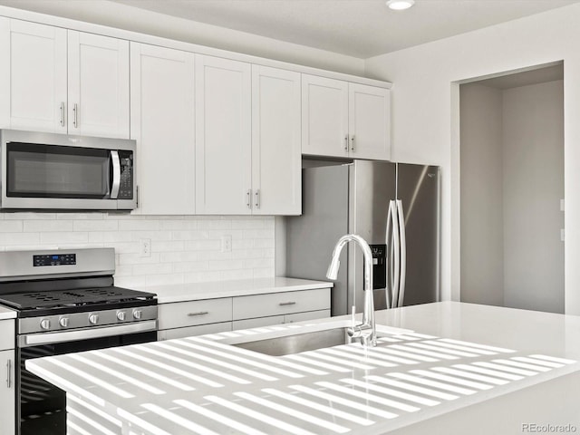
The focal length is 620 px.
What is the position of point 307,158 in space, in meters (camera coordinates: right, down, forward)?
(0.13, -0.44, 4.62)

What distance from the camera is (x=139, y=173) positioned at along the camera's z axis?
3.59m

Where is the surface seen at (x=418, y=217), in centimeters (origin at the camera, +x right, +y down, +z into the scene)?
(91, 0, 444)

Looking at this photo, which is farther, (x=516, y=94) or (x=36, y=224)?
(x=516, y=94)

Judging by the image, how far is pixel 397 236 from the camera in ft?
14.0

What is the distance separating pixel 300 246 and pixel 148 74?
1650mm

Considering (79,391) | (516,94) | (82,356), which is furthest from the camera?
(516,94)

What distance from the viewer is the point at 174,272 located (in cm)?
410

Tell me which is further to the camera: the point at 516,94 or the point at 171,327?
the point at 516,94

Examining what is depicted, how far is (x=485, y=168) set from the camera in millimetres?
5918

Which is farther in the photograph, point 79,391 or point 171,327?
point 171,327

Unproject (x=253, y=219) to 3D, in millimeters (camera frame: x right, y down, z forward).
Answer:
(-266, 16, 4531)

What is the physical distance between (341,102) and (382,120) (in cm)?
47

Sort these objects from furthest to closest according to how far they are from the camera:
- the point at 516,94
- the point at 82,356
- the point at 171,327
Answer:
the point at 516,94, the point at 171,327, the point at 82,356

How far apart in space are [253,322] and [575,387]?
6.95 ft

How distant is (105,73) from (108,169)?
53 centimetres

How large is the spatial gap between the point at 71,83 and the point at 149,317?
1.31 m

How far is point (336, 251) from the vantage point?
2033mm

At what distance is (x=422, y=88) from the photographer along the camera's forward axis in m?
4.76

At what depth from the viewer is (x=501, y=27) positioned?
13.9 ft

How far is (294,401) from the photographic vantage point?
1.46 meters

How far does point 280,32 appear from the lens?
4.41m

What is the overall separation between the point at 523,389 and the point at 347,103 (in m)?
3.18
